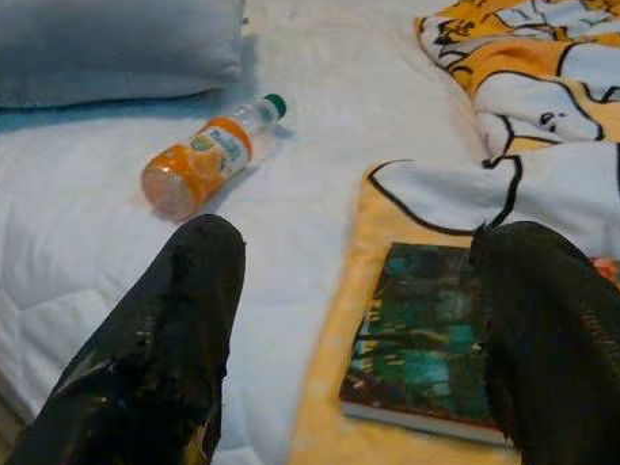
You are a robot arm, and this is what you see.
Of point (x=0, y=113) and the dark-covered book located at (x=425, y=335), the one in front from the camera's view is the dark-covered book located at (x=425, y=335).
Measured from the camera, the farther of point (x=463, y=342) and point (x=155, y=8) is point (x=155, y=8).
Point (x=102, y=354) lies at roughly 2.6 inches from the camera.
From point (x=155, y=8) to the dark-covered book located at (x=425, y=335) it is 17.4 inches.
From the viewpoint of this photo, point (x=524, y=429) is 3.2 inches away.
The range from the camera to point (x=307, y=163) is 21.0 inches.
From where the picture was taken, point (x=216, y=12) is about 23.5 inches away.
